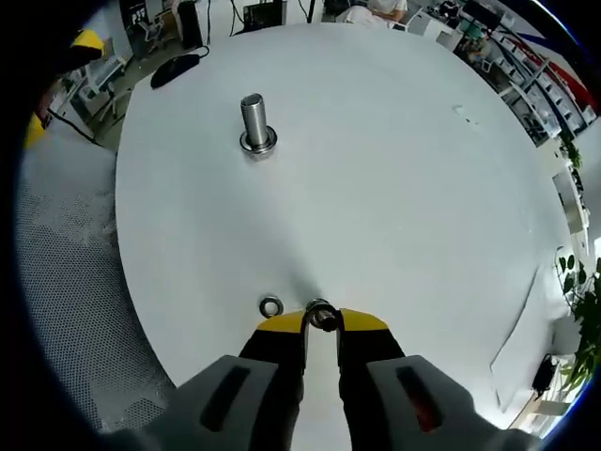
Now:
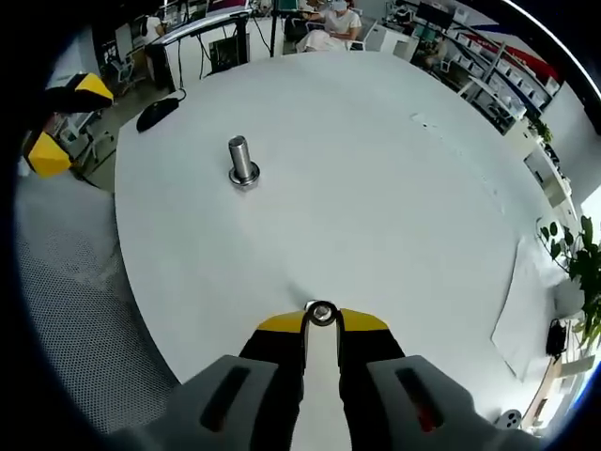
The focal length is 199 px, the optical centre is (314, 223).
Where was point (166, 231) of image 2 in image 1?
[164, 198]
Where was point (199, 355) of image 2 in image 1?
[184, 338]
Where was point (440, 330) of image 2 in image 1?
[443, 350]
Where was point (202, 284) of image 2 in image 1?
[195, 262]
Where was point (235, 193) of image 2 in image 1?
[245, 161]
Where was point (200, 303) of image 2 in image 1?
[190, 284]
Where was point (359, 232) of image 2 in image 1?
[381, 228]
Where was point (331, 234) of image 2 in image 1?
[350, 225]
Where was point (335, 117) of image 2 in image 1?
[372, 92]
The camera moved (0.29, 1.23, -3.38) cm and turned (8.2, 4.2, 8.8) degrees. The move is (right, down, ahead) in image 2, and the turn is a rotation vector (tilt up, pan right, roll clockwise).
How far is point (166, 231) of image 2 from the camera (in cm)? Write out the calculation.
In image 1: (164, 198)
Lens distortion: too large to triangulate
Estimated depth ≈ 19.4 cm
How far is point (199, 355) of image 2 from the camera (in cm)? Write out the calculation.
In image 1: (184, 338)
Lens distortion: too large to triangulate
Estimated depth ≈ 14.3 cm
